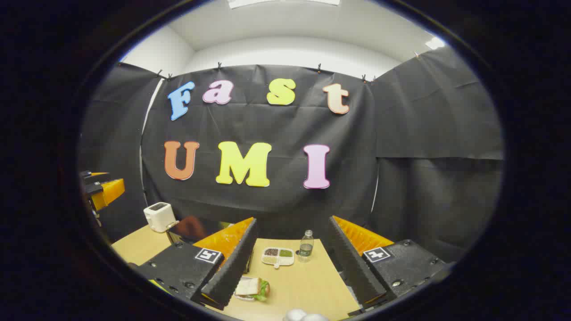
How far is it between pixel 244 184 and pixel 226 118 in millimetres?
506

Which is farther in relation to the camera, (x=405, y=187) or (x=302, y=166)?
(x=302, y=166)

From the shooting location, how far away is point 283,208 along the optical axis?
2.747ft

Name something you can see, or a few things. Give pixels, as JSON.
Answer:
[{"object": "plate", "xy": [246, 299]}]

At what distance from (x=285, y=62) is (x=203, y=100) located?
0.73 m

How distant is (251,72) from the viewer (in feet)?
2.85

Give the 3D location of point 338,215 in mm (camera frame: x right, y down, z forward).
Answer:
(329, 378, 834)

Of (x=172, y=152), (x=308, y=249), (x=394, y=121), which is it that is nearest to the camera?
(x=308, y=249)

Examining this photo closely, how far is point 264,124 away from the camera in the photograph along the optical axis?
2.841ft

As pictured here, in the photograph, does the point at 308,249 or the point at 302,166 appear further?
the point at 302,166

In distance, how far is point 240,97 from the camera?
0.87 m

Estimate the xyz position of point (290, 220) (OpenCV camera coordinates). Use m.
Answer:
(0.021, 0.403, 0.836)

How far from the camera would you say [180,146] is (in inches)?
31.53

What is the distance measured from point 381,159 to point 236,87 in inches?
45.02

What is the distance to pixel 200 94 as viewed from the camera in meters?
0.84

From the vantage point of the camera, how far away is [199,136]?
833 millimetres

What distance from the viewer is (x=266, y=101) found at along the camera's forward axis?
0.87 meters

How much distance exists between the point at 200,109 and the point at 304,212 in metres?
1.08
